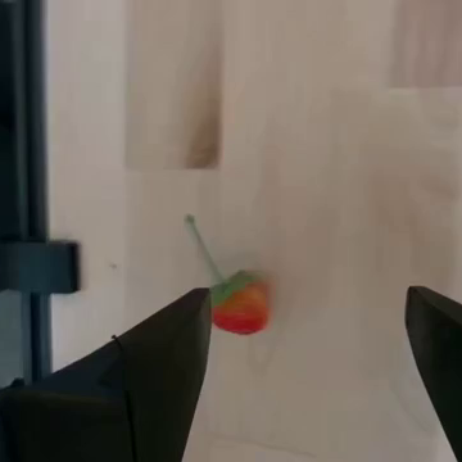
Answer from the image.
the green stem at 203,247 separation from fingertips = 3.3 inches
